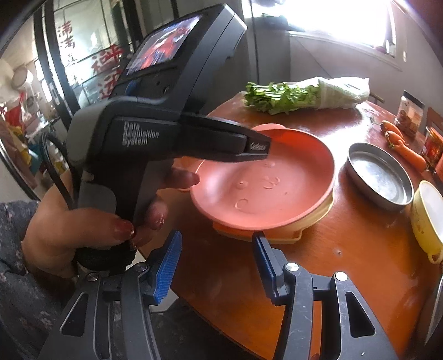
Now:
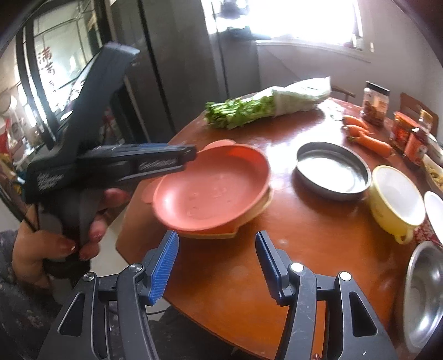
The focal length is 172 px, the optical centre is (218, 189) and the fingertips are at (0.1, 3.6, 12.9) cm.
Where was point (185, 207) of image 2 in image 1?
[231, 197]
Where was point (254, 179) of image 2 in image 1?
[315, 173]
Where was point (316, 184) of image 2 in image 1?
[371, 188]
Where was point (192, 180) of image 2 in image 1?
[239, 166]
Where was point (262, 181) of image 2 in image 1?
[327, 177]
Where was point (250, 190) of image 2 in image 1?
[311, 185]
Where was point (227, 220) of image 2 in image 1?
[289, 221]
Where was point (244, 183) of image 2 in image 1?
[302, 176]
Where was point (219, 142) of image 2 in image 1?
[269, 125]
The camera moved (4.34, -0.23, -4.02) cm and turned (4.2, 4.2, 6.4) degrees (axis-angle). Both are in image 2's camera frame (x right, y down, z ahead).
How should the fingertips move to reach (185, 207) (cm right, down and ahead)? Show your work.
Same point in image 1: (231, 197)
Lens distortion: small
Without the rotation = (231, 197) rotated by (-4.2, -4.2, -6.4) degrees = (220, 209)
Shift in x = 220 - 185 = 35 px
Pixels from centre = 220 - 218 = 2 px
Depth = (focal length * move right - pixels from centre * move ahead) / shift = (172 * 4.34 - 2 * (-4.02)) / 35 = (746.48 - (-8.04)) / 35 = 754.52 / 35 = 21.6 cm
Right of the camera ~ -4.3 cm
Down from the camera ~ 2.2 cm
From the fingertips = (right, down, depth) - fingertips = (-4.3, 2.2, 21.6) - (0.1, 3.6, 12.9) = (-4.4, -1.4, 8.7) cm
Between the fingers? no
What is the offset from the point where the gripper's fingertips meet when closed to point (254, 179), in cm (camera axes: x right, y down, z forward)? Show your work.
Same point in image 1: (315, 173)
Lens distortion: too large to triangulate
Depth by eye ~ 21.7 cm
Right of the camera = (x - centre x) * depth / focal length = (254 - 218) * 21.7 / 172 = 4.5 cm
Down from the camera = (y - centre y) * depth / focal length = (179 - 189) * 21.7 / 172 = -1.3 cm
From the fingertips = (right, down, depth) - fingertips = (4.5, -1.3, 21.7) - (0.1, 3.6, 12.9) = (4.4, -4.9, 8.8) cm
Between the fingers? no
